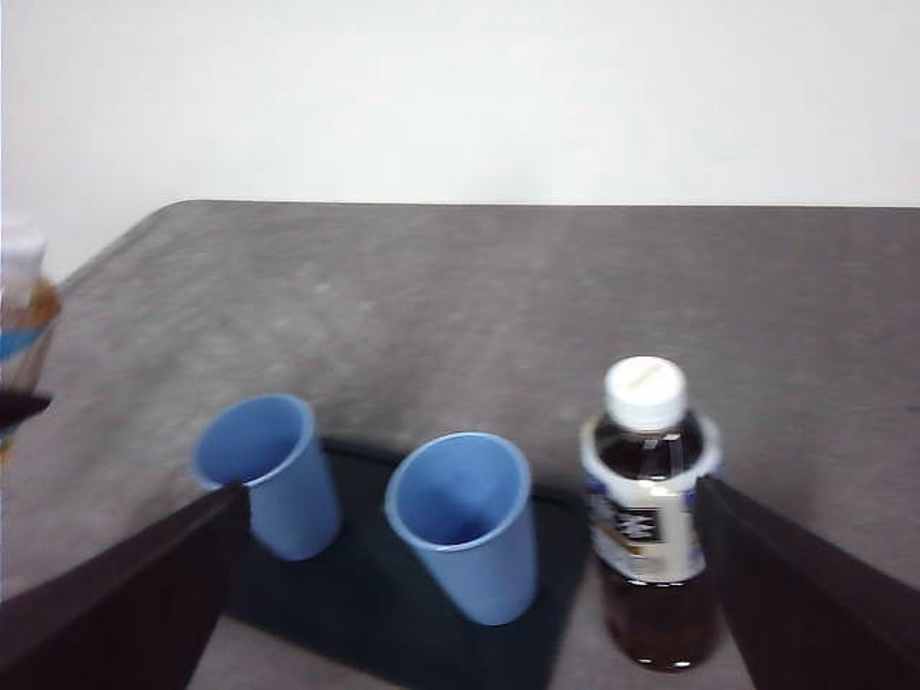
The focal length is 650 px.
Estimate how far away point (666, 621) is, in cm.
34.0
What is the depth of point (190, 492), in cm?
55.6
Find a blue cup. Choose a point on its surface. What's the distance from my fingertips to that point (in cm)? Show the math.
Where the fingertips would meet: at (476, 498), depth ≈ 12.3 cm
Blue cup: at (457, 496), depth ≈ 42.3 cm
Forward = object depth − fingertip depth = 42.3 − 12.3 = 30.0 cm
Right of the fingertips ≈ -1.0 cm
Down from the fingertips ≈ 7.1 cm
Distance = √(forward² + right² + down²) = √(30.0² + (-1.0)² + 7.1²) = 30.8 cm
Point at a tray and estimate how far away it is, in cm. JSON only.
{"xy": [362, 604], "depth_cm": 44.2}
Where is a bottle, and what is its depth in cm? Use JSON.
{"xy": [647, 449], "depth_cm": 27.9}
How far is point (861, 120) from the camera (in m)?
0.625
